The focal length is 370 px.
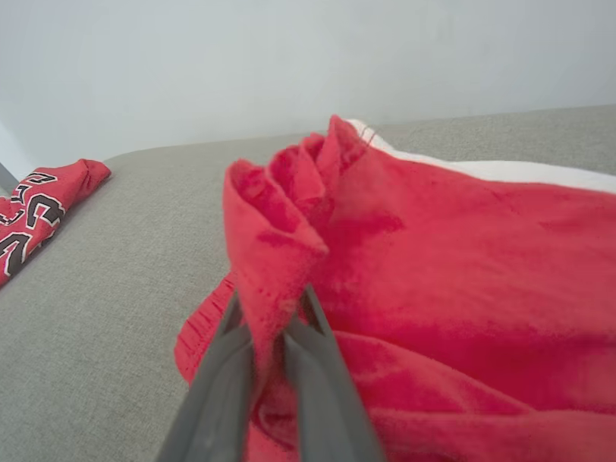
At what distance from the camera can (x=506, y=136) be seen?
287 mm

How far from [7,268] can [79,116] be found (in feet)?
1.744

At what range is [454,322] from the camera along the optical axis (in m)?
0.152

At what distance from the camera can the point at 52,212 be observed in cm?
37.8

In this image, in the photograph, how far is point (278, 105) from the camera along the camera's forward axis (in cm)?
55.0

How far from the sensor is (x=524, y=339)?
0.471 ft

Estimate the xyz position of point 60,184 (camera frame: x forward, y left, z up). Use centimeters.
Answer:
(40.4, 28.1, 5.3)

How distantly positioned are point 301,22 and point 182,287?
14.51 inches

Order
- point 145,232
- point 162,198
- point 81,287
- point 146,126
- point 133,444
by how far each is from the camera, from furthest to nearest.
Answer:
1. point 146,126
2. point 162,198
3. point 145,232
4. point 81,287
5. point 133,444

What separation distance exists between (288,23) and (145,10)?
0.230 meters

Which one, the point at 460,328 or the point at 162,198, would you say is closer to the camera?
the point at 460,328

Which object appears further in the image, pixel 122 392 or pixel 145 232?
pixel 145 232

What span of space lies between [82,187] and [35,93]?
528 mm

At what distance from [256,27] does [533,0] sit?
31.1cm

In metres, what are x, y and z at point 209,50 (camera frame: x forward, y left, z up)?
(0.531, 0.143, 0.261)

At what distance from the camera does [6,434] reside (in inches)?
8.27

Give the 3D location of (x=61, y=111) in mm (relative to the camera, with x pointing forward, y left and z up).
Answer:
(768, 531, 258)

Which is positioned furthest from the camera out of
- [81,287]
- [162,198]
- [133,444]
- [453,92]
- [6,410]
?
[453,92]

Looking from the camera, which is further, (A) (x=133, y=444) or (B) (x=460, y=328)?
(A) (x=133, y=444)

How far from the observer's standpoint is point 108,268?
0.967 feet

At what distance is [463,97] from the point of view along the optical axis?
44.6cm

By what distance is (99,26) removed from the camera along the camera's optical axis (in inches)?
22.77

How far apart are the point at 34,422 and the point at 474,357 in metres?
0.247
